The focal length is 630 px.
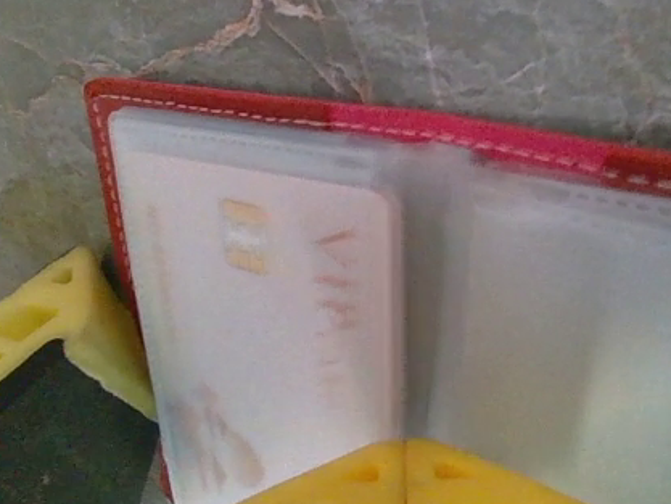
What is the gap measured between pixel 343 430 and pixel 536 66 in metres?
0.07

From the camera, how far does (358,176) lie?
3.55 inches

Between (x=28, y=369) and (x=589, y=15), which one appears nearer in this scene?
(x=589, y=15)

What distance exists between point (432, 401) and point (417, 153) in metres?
0.04

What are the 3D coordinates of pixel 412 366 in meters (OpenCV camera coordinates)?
(0.012, 0.018, 0.100)

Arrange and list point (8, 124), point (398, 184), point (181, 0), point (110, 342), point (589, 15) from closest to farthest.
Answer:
point (589, 15) → point (398, 184) → point (181, 0) → point (110, 342) → point (8, 124)

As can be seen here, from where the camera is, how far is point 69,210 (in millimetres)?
156

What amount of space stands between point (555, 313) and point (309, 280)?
0.04 meters

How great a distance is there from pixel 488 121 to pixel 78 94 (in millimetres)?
95

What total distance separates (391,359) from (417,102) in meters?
0.04

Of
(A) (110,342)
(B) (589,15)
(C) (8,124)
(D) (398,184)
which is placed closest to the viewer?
(B) (589,15)

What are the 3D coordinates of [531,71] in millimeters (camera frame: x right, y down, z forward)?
(24, -22, 75)

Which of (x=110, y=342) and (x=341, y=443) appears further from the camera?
(x=110, y=342)

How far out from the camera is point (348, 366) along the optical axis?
0.336 feet

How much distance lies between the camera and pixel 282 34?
0.10 metres

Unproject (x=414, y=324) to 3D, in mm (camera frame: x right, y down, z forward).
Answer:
(12, 11, 97)

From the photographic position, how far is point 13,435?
0.11 metres

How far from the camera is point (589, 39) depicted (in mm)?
69

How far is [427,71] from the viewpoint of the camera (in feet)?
0.28

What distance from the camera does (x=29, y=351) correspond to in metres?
0.12

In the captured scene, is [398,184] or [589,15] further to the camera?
[398,184]

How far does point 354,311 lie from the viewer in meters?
0.10
